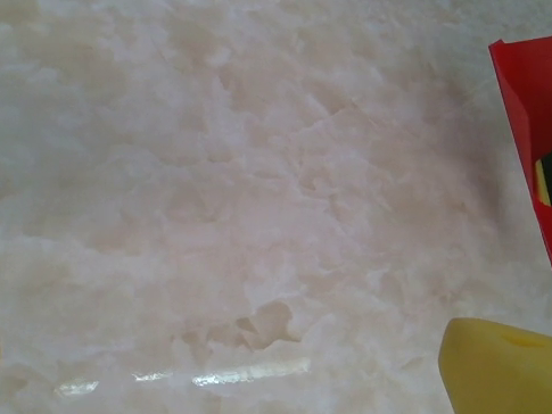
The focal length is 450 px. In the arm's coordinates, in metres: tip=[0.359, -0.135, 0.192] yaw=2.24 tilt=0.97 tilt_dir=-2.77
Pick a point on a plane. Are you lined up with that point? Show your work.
Plane: pixel (540, 115)
Spot straight below the gripper: (87, 368)
Error right in the picture ≈ 0.276 m
Error up in the picture ≈ 0.168 m
Picture right, in the arm's axes = (cos(yaw), sin(yaw)) = (cos(2.24), sin(2.24)) = (-0.620, 0.784)
Picture up, in the arm's axes = (-sin(yaw), cos(yaw)) = (-0.784, -0.620)
Move = error right × picture right + error up × picture up = 0.276 × (-0.620, 0.784) + 0.168 × (-0.784, -0.620) = (-0.303, 0.112) m
Target = tip + move = (0.359, -0.135) + (-0.303, 0.112) = (0.056, -0.023) m
Length of the move = √((-0.303)² + 0.112²) = 0.323 m
Lined up (within 0.02 m)? 0.323 ≥ 0.02, so no
